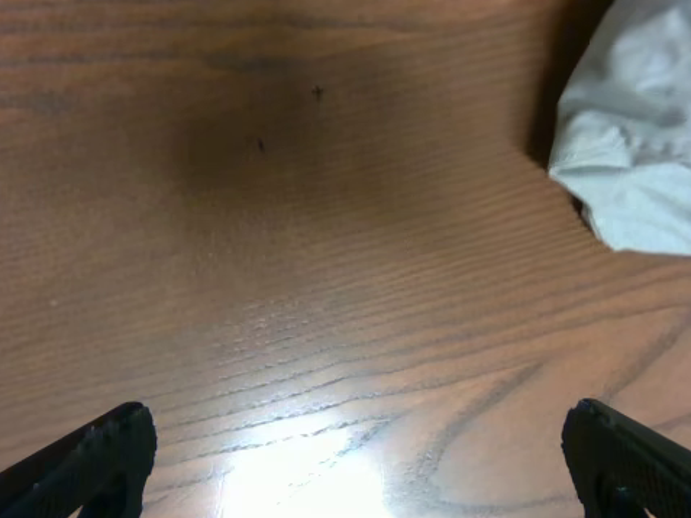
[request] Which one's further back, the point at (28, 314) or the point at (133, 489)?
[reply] the point at (28, 314)
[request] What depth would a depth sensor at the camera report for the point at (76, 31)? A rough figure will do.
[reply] 8 inches
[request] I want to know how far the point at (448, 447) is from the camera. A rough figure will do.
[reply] 9 inches
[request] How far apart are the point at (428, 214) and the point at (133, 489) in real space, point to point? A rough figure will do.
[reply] 7 inches
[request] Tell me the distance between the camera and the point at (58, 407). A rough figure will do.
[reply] 8 inches
